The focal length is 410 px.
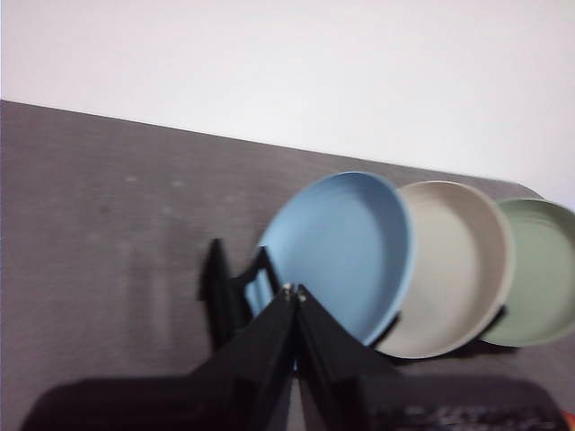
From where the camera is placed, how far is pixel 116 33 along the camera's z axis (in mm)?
655

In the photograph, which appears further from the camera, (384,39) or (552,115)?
(552,115)

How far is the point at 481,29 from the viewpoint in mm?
800

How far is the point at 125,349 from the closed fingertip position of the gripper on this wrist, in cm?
29.6

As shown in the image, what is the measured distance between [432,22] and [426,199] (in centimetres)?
45.4

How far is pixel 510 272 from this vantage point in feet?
1.242

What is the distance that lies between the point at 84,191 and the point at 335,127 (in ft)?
1.696

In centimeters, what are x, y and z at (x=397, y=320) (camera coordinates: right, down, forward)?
(10.4, 10.5, 41.1)

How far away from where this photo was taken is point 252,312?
1.380ft

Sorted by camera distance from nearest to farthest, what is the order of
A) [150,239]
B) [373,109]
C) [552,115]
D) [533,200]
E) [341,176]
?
[341,176], [150,239], [533,200], [373,109], [552,115]

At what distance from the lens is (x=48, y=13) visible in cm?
61.4

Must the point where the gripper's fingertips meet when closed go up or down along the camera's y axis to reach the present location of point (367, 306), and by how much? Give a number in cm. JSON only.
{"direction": "down", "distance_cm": 5.5}

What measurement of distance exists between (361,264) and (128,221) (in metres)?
0.301

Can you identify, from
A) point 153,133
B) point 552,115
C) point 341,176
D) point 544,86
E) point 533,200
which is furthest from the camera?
point 552,115

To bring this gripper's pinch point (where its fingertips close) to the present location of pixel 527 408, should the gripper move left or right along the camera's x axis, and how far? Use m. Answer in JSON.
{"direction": "right", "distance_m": 0.030}

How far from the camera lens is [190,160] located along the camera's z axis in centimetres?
69.1

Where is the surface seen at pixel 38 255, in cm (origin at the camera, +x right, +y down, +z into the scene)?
(-26.6, 4.1, 42.6)

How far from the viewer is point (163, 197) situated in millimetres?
582

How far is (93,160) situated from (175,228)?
185mm

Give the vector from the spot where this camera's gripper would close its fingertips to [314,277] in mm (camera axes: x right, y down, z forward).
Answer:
(22, 39, 298)

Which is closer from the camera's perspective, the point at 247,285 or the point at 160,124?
the point at 247,285

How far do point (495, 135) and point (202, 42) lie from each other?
2.326 feet

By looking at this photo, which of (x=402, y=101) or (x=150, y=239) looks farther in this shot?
(x=402, y=101)

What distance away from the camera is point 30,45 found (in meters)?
0.633

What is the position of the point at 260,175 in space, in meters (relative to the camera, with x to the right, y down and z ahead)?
(-0.060, -0.072, 0.721)

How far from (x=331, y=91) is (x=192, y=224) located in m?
0.422

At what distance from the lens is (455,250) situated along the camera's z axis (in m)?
0.448
